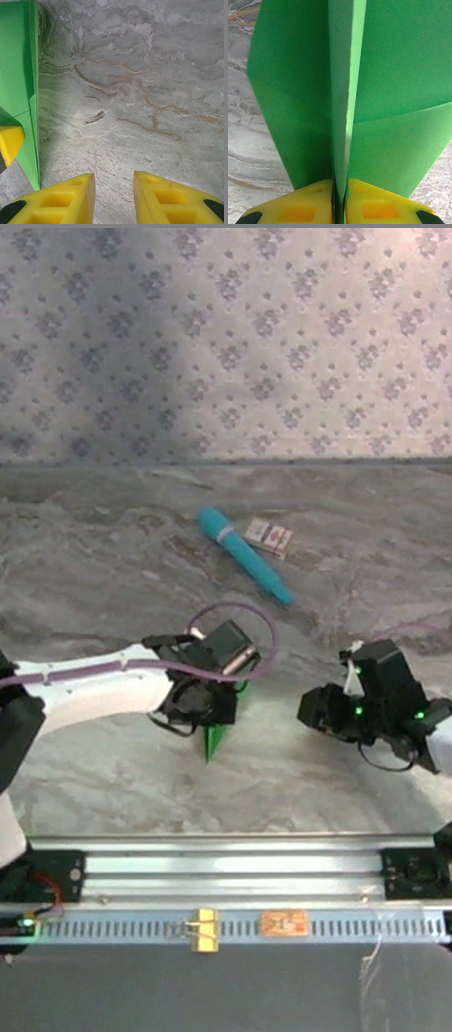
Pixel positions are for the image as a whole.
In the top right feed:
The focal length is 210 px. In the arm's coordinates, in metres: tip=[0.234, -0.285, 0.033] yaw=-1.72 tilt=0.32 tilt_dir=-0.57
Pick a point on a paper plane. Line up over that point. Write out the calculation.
Paper plane: at (403, 88)
Spot straight below the gripper: (333, 172)
Gap right in the image ≈ 0.022 m
Gap up in the image ≈ 0.045 m
Image right, in the arm's axes = (cos(yaw), sin(yaw)) = (cos(-1.72), sin(-1.72)) = (-0.149, -0.989)
Image up, in the arm's axes = (-sin(yaw), cos(yaw)) = (0.989, -0.149)
Move = gap right * image right + gap up * image up = 0.022 * (-0.149, -0.989) + 0.045 * (0.989, -0.149) = (0.041, -0.028) m
Goal = tip + move = (0.234, -0.285) + (0.041, -0.028) = (0.275, -0.313) m
Length of the move = sqrt(0.041^2 + (-0.028)^2) = 0.050 m
Lined up already (within 0.02 m)? 0.050 >= 0.02, so no
